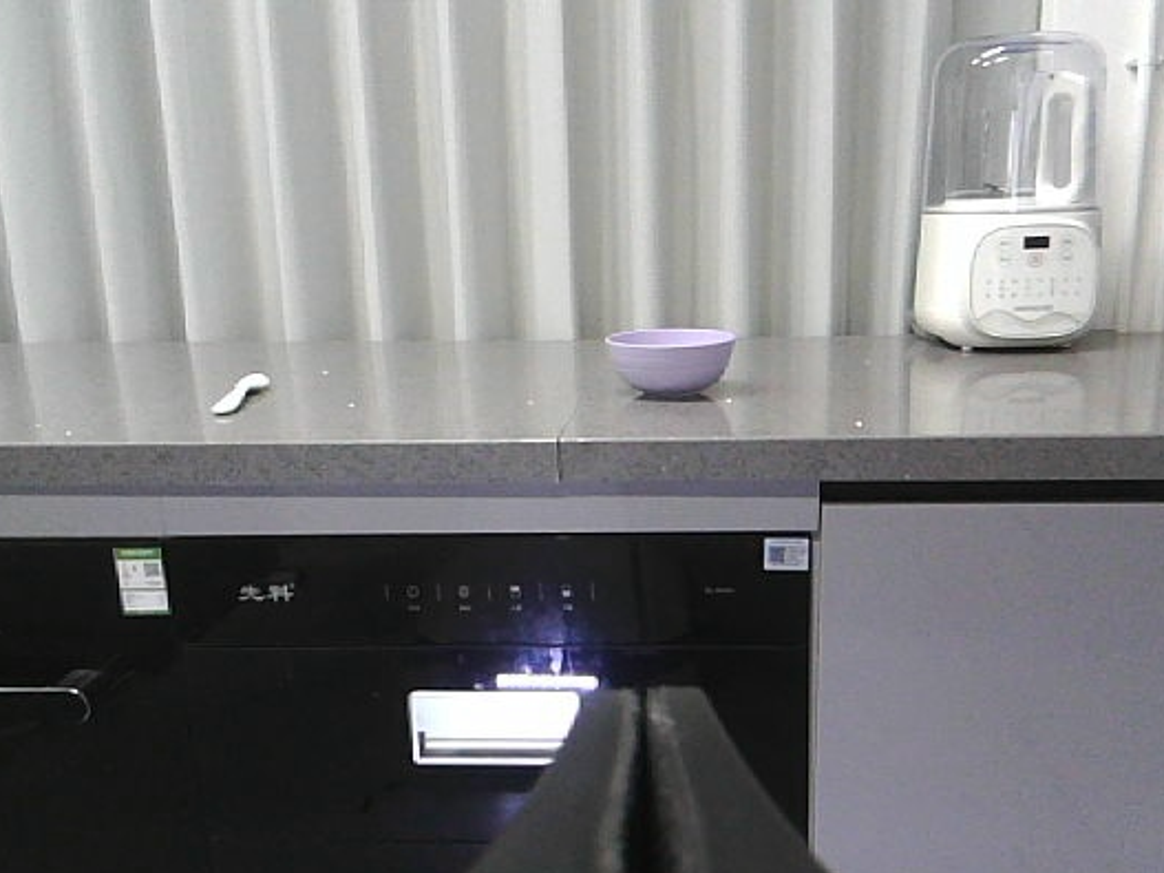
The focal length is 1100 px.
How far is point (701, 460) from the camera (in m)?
0.93
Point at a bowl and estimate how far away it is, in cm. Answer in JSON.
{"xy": [670, 363], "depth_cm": 105.6}
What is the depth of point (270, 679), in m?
1.02
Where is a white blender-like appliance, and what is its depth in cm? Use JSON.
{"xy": [1008, 253], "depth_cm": 127.2}
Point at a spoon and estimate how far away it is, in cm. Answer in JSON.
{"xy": [246, 385], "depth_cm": 114.8}
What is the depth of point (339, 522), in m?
0.97
